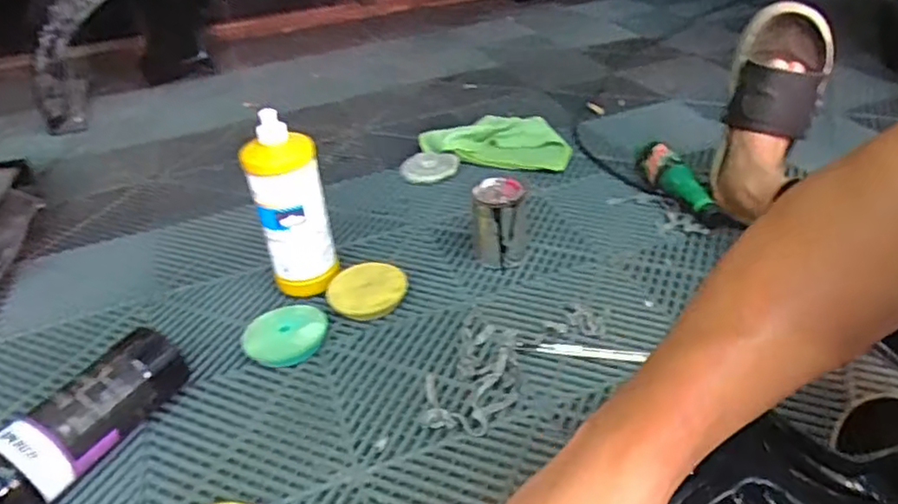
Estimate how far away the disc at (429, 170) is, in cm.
107.4
